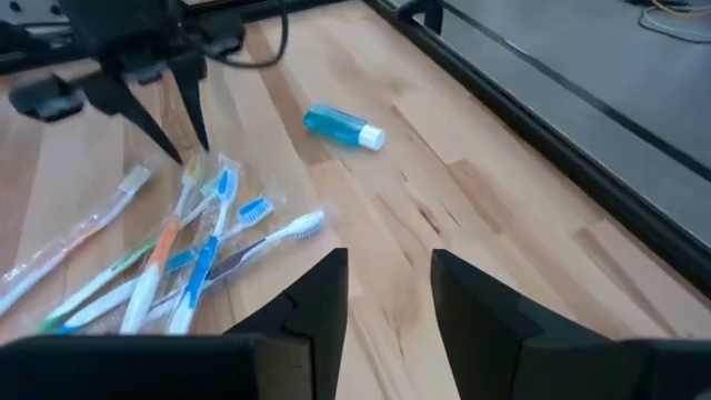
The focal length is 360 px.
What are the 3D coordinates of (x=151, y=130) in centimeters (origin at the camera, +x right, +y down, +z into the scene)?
(-17.6, -6.1, 30.9)

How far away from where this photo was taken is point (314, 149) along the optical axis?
0.387 m

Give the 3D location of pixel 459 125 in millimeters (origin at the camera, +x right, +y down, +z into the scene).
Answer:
(116, -86, 403)

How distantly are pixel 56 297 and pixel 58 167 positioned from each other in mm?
172

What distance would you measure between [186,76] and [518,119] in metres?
0.328

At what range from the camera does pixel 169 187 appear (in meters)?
0.359

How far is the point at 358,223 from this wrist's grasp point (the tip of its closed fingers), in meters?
0.211

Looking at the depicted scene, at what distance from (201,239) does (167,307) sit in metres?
0.065

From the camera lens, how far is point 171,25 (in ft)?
0.956

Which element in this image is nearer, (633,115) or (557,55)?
(633,115)

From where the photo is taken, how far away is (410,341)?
0.828 feet

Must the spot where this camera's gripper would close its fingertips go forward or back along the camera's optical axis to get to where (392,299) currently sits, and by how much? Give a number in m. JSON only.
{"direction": "forward", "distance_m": 0.164}

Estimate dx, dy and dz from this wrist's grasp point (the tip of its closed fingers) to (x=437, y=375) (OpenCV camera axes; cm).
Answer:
(4.3, 9.6, 12.8)

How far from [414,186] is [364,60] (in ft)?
0.804

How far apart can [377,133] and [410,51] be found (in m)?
0.215

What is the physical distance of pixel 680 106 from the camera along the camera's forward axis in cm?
178.7

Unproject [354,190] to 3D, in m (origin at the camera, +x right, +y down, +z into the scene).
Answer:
(-0.001, -0.011, 0.346)

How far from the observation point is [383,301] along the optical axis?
0.272 meters

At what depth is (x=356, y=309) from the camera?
10.61 inches

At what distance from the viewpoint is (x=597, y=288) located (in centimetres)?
27.2

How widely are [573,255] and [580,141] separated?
1631 millimetres

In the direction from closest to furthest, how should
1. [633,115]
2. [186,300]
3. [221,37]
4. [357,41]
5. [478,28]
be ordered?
[186,300], [221,37], [357,41], [633,115], [478,28]

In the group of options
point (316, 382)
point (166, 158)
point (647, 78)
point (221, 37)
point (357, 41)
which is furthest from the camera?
point (647, 78)

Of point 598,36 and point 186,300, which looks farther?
point 598,36

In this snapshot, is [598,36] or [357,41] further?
[598,36]

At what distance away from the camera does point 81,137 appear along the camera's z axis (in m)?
0.417

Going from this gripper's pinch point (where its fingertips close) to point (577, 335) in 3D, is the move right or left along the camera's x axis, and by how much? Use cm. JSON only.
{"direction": "right", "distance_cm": 2.6}
